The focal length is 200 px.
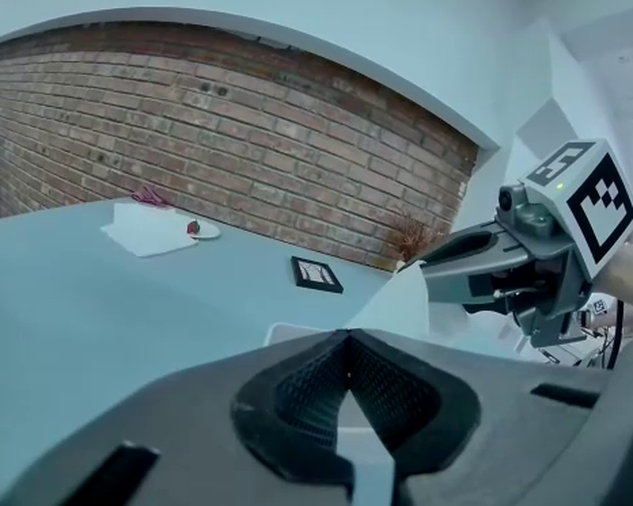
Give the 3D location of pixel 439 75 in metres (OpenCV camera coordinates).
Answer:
(0.414, -0.618, 0.478)

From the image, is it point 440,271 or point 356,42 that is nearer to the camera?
point 440,271

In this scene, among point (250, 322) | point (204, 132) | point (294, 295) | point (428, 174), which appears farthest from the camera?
point (428, 174)

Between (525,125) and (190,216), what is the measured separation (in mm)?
1299

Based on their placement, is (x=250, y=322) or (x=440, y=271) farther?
(x=250, y=322)

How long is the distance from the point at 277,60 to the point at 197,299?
789 mm

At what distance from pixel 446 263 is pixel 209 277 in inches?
14.67

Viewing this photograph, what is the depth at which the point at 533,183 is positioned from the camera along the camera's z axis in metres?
0.101

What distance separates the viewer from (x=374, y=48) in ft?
1.462

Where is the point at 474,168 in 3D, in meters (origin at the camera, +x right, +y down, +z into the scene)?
(0.711, -0.373, 0.714)

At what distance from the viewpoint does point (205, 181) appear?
2.173 feet

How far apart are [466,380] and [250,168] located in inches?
29.53

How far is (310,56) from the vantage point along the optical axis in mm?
549

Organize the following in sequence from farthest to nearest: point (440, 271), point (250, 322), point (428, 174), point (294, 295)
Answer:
point (428, 174), point (294, 295), point (250, 322), point (440, 271)

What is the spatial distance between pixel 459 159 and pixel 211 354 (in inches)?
40.69

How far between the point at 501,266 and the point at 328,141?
692 mm

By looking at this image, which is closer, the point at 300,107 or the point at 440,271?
the point at 440,271

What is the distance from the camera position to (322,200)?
28.31 inches

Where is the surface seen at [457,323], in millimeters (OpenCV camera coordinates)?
(126, 68, 159)

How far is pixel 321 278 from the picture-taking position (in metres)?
0.516

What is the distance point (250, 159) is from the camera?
65.5cm

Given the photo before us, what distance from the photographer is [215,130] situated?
0.613 meters

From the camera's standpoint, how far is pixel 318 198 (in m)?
0.717
